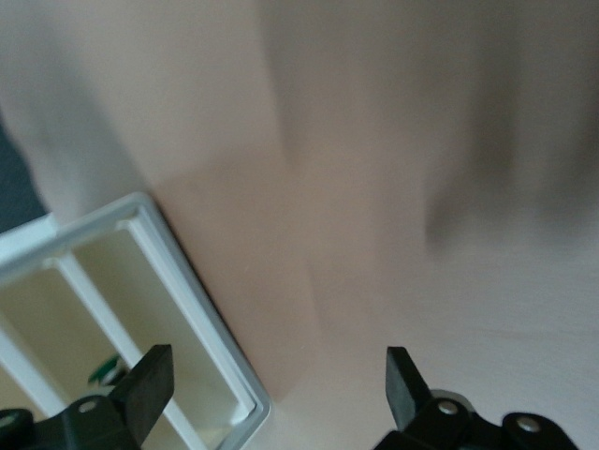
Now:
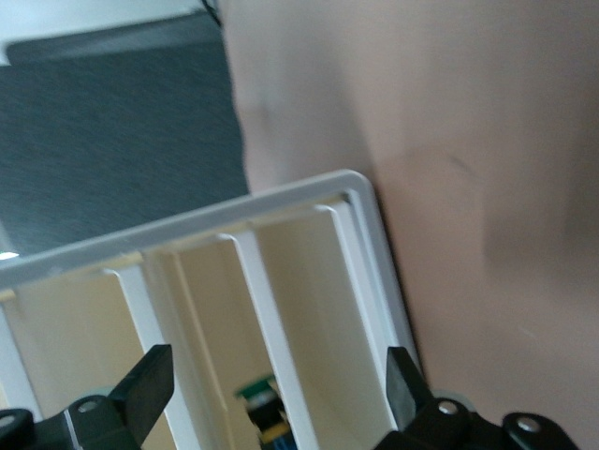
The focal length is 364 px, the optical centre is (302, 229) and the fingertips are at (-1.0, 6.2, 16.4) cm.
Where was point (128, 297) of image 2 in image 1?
out of view
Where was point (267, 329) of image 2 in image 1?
[107, 325]
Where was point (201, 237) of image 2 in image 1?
[28, 267]
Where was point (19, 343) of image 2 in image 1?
out of view
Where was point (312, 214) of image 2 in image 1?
[115, 229]
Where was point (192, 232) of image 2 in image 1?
[20, 265]
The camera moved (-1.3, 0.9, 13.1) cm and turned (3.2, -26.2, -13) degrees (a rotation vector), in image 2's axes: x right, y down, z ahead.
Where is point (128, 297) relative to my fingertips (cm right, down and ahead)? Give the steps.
Match in image 1: out of view, so can't triangulate
Depth by eye ~ 20.2 cm
Right of the camera = (x - centre x) * depth / focal length = (128 - 302) * 20.2 / 364 = -9.7 cm
Down from the camera = (y - centre y) * depth / focal length = (297 - 229) * 20.2 / 364 = 3.8 cm
Offset = (right, down, depth) - fingertips = (-9.7, 3.8, 20.2) - (-1.0, 6.2, 16.4) = (-8.7, -2.4, 3.8) cm
Is that point where the fingertips would close? no
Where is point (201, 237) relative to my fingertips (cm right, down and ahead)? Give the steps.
Match in image 1: (28, 267)
Lens distortion: small, but the shift is too small to rely on once the turn is undone
Depth by eye ~ 20.9 cm
Right of the camera = (x - centre x) * depth / focal length = (201 - 302) * 20.9 / 364 = -5.8 cm
Down from the camera = (y - centre y) * depth / focal length = (237 - 229) * 20.9 / 364 = 0.5 cm
Offset = (right, down, depth) - fingertips = (-5.8, 0.5, 20.9) - (-1.0, 6.2, 16.4) = (-4.8, -5.7, 4.5) cm
Is that point where the fingertips would close? no
